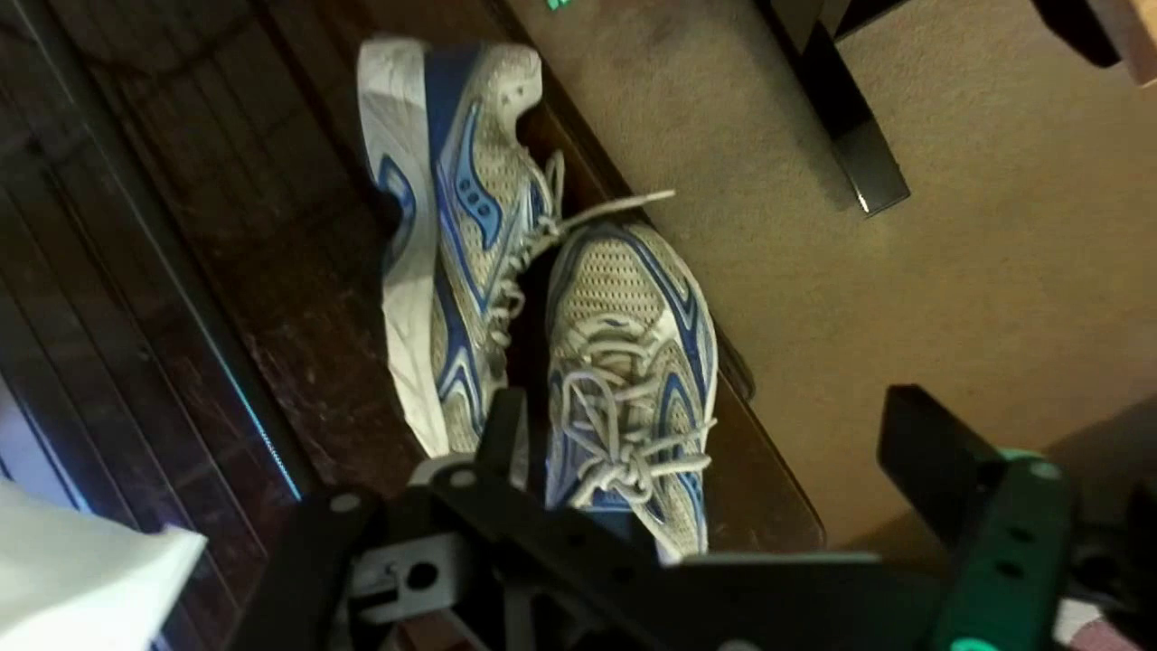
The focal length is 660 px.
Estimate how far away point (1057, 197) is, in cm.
109.2
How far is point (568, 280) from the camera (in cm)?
40.6
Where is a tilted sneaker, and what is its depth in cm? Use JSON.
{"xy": [452, 244], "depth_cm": 39.0}
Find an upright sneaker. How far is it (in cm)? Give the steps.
Position in the image: (633, 344)
Endpoints: (631, 518), (632, 223)
Size in the image = √((632 - 631)² + (518 - 223)²) = 295 px
Real size ≈ 17.2 cm
Distance from the camera = focal length · real size / size in the image = 660 · 17.2 / 295 = 38.5 cm
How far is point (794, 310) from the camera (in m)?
1.199
